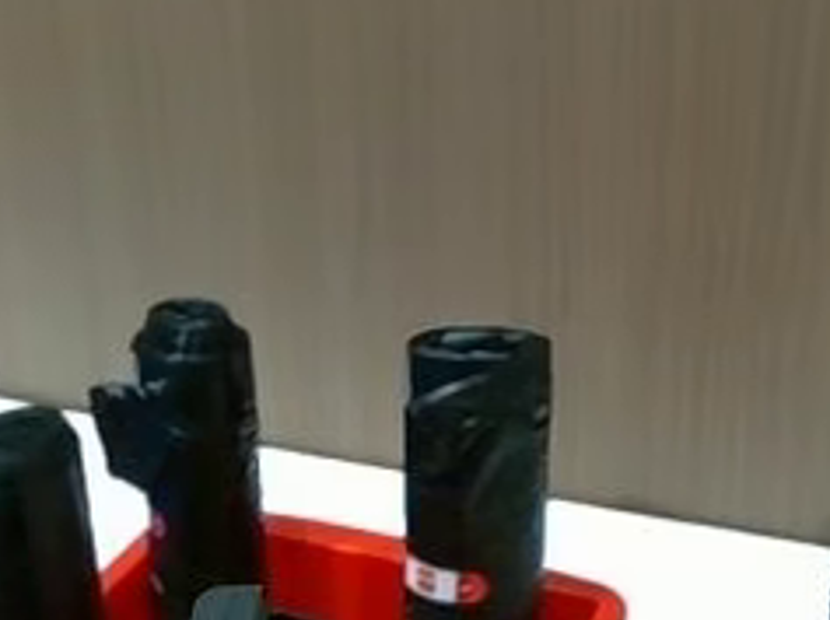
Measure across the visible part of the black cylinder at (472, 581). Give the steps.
Physical size ~ 4.1 cm
Opposite edges: (407, 581), (537, 581)
Size in pixels = 537 - 407 = 130 px
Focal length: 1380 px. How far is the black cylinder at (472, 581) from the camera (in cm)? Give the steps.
Distance from the camera = focal length * physical size / size in pixels = 1380 * 4.1 / 130 = 43.5 cm
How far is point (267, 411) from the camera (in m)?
0.695
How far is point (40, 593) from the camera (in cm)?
36.7
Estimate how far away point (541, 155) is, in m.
0.605
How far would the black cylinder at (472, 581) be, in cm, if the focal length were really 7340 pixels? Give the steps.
Distance from the camera = focal length * physical size / size in pixels = 7340 * 4.1 / 130 = 231.5 cm
